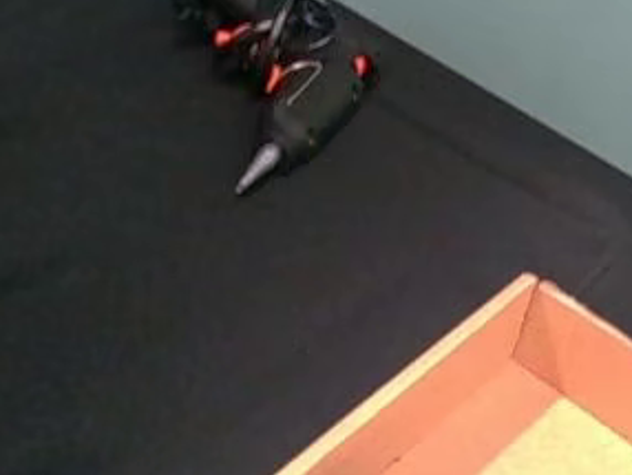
Roughly how far is the spot at pixel (74,261) from the spot at pixel (361,115) in the actual scene? Tell me briefly.
Roughly 159 millimeters in a straight line.
Camera distance of the spot at pixel (412,89)? Tell me briefly.
Close to 445 millimeters.
Does the spot at pixel (454,431) sit beyond the 400 millimeters mark from the camera?
nope
Give the depth of the spot at pixel (166,319) relative to the camera. Tell me briefly.
Close to 320 millimeters.
Who's closer to the camera, the spot at pixel (45,407) or the spot at pixel (74,261)? Tell me briefly.
Should be the spot at pixel (45,407).
Is the separation between the spot at pixel (361,367) and the camera under 700 millimeters?
yep
Find the depth of the spot at pixel (361,115). Tell me briefly.
About 426 millimeters from the camera.
How far is the spot at pixel (412,89) located from the spot at pixel (361,367)? Tell me briefly.
Around 184 millimeters, point to point.
